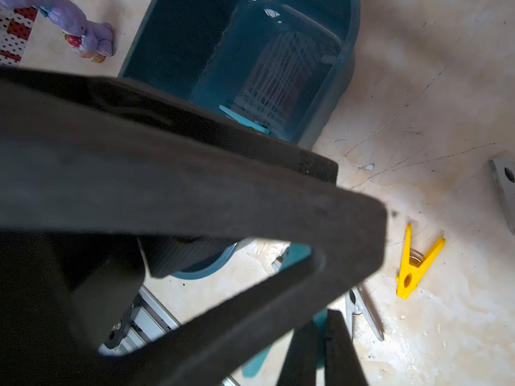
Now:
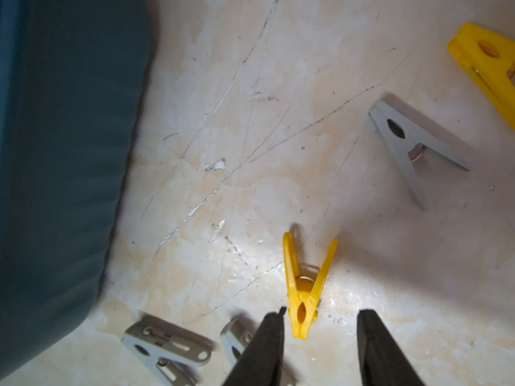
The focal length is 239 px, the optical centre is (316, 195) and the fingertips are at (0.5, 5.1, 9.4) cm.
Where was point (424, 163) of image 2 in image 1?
out of view
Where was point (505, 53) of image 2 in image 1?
out of view
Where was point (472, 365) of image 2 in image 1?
out of view
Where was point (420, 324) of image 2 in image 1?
[491, 316]
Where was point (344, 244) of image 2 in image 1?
[446, 243]
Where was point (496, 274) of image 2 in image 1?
out of view
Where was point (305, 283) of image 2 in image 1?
[414, 261]
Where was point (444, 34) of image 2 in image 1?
out of view
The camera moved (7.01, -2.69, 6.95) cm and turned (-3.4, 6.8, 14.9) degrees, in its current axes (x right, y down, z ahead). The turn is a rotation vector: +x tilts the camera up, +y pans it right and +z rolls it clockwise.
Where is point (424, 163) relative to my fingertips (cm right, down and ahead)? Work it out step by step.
Match in image 1: out of view, so can't triangulate
Estimated depth ≈ 12.7 cm
Right of the camera = (x − centre x) × depth / focal length = (424 − 316) × 12.7 / 239 = 5.7 cm
Down from the camera = (y − centre y) × depth / focal length = (163 − 195) × 12.7 / 239 = -1.7 cm
Offset = (right, down, depth) − fingertips = (5.7, -1.7, 12.7) − (0.5, 5.1, 9.4) = (5.2, -6.8, 3.3) cm
Would the fingertips close on that exact spot? no
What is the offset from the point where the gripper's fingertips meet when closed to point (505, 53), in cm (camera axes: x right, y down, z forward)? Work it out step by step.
Match in image 1: out of view, so can't triangulate
Estimated depth ≈ 10.8 cm
Right of the camera ≈ 8.6 cm
Down from the camera ≈ -6.0 cm
Offset = (right, down, depth) − fingertips = (8.6, -6.0, 10.8) − (0.5, 5.1, 9.4) = (8.1, -11.1, 1.4) cm
Would the fingertips close on that exact spot? no
